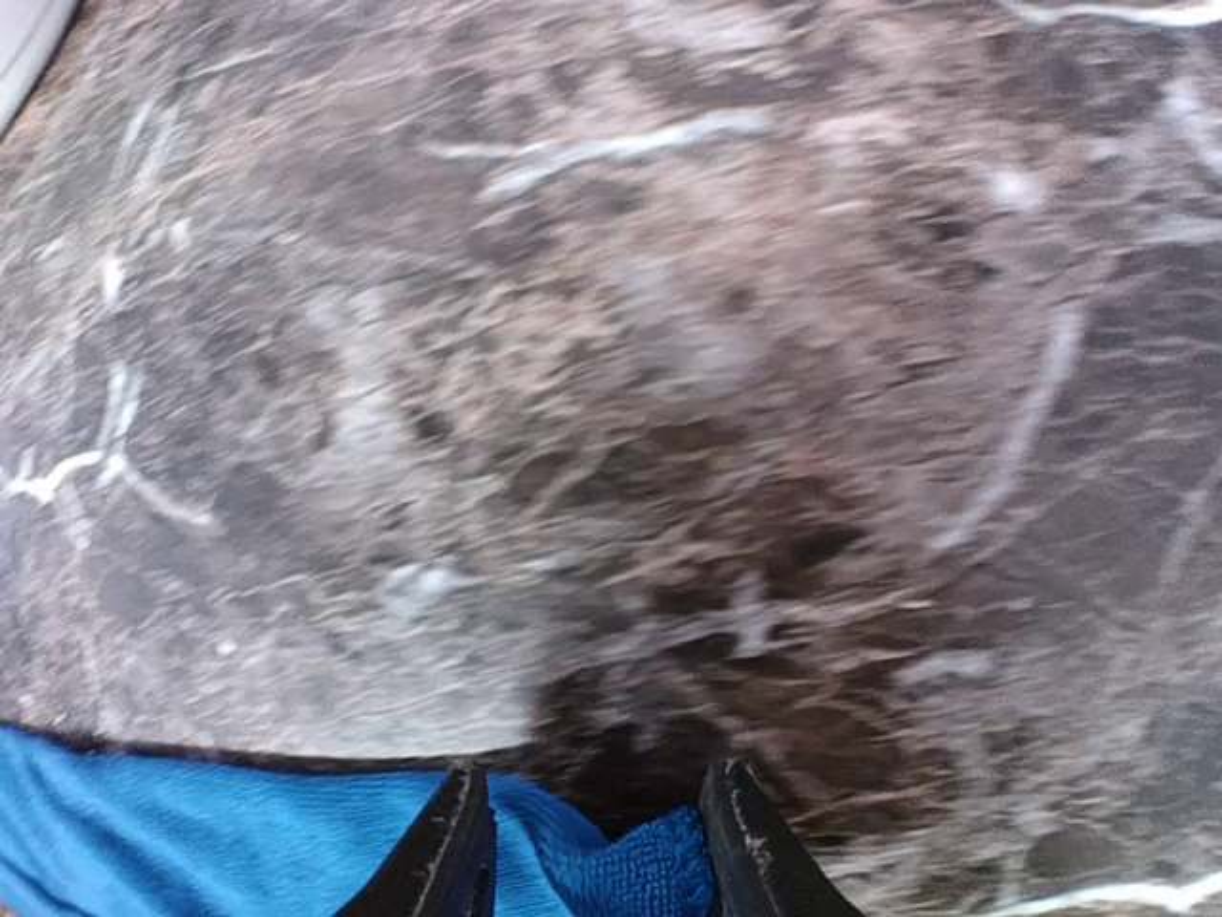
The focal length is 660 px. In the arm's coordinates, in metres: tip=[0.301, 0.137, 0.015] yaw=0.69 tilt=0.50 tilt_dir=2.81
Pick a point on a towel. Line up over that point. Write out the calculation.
Towel: at (125, 835)
Going straight down, the gripper lands at: (608, 771)
Gap right in the image ≈ -0.148 m
Gap up in the image ≈ -0.060 m
Image right, in the arm's axes = (cos(yaw), sin(yaw)) = (cos(0.69), sin(0.69)) = (0.771, 0.637)
Image up, in the arm's axes = (-sin(yaw), cos(yaw)) = (-0.637, 0.771)
Move = gap right × image right + gap up × image up = -0.148 × (0.771, 0.637) + (-0.060) × (-0.637, 0.771) = (-0.076, -0.141) m
Target = tip + move = (0.301, 0.137) + (-0.076, -0.141) = (0.225, -0.004) m
Length of the move = √((-0.076)² + (-0.141)²) = 0.160 m
Lined up before moving (within 0.02 m)? 0.160 ≥ 0.02, so no
